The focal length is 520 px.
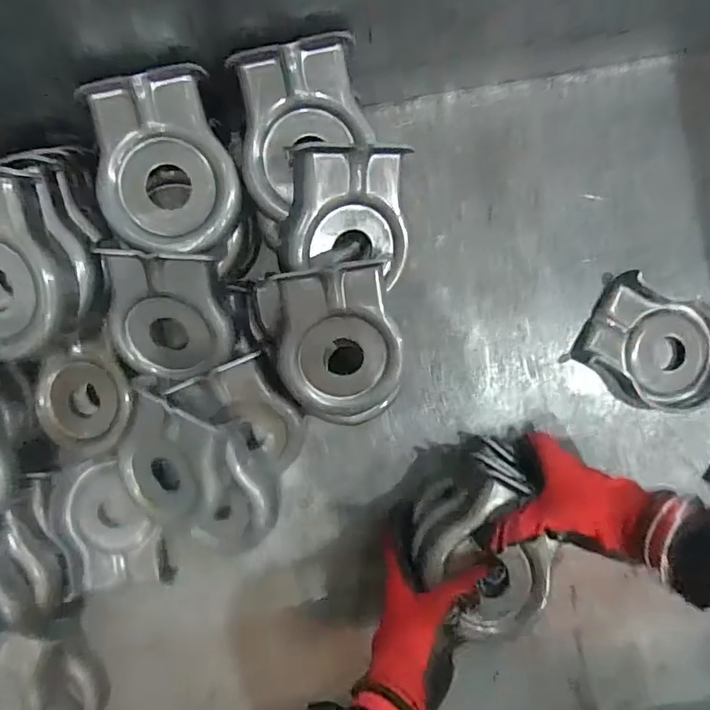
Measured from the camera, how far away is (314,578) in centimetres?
47.7

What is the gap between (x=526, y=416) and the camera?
0.49 m

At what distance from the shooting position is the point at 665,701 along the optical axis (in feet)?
1.60

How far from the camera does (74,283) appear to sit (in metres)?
0.36

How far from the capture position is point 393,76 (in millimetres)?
473

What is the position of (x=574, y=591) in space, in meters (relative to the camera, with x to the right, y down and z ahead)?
(0.207, 0.223, 0.491)

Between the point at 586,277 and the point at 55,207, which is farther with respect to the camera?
the point at 586,277

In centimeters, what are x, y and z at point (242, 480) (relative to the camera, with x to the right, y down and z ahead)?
(-9.3, 10.4, 42.6)

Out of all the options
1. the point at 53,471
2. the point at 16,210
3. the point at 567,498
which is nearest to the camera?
the point at 16,210

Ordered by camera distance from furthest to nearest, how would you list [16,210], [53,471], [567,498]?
[53,471] > [567,498] > [16,210]

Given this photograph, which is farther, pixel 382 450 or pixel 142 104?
pixel 382 450

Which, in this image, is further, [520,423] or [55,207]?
[520,423]

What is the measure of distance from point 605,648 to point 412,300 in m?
0.37

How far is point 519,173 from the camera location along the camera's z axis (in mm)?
482

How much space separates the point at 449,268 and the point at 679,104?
0.26 m

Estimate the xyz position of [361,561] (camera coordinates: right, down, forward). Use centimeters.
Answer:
(0.6, 19.0, 47.2)

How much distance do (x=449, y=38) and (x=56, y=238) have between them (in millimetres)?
373

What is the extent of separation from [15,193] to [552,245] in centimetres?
43.3

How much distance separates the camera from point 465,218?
0.48 metres

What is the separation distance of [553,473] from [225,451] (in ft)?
0.85

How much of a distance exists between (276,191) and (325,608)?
368mm

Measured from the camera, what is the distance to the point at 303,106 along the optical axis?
36.2cm

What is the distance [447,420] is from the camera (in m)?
0.49
